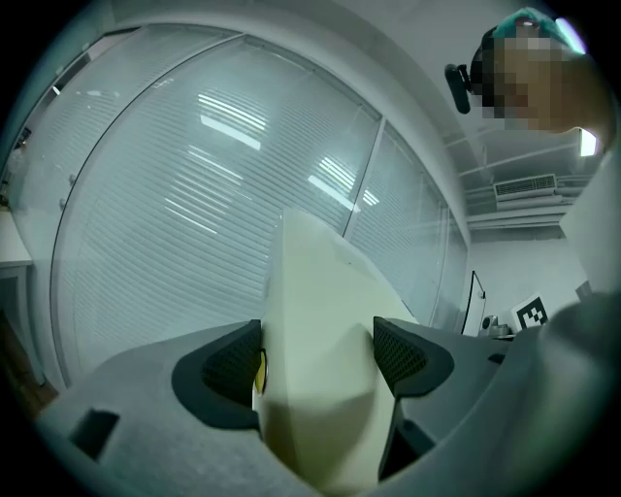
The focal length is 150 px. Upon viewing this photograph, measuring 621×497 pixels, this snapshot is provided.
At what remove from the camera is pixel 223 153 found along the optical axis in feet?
1.283

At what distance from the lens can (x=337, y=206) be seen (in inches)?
22.86

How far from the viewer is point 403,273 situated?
2.503 feet

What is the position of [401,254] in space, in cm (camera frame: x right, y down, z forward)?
(49.8, 3.9, 75.7)

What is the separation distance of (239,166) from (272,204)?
0.171 metres

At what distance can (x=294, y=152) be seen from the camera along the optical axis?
1.650ft

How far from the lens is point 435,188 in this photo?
102.8 cm

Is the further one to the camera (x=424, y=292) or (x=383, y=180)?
(x=424, y=292)

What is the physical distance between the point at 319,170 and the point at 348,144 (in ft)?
0.844

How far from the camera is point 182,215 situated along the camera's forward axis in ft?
1.128

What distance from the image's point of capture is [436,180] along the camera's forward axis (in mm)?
1018

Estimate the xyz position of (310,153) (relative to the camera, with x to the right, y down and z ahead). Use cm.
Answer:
(-1.3, -38.1, 53.2)

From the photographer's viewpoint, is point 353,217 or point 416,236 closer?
point 353,217

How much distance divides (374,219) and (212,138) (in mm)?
739

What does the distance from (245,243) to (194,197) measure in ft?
0.698

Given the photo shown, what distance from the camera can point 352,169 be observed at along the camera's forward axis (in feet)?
2.045

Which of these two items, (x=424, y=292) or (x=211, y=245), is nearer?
(x=211, y=245)

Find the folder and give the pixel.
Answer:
(320, 348)
